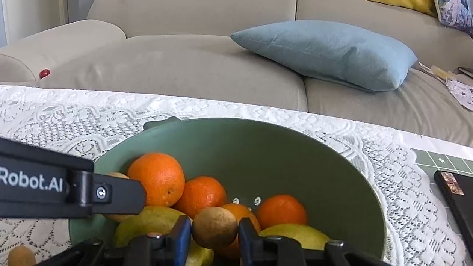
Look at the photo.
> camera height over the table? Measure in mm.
196
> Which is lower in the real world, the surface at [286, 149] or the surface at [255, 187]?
surface at [255, 187]
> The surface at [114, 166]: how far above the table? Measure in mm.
73
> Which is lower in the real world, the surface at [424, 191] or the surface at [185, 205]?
surface at [424, 191]
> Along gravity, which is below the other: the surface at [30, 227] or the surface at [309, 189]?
surface at [30, 227]
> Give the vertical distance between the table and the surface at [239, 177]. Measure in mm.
33
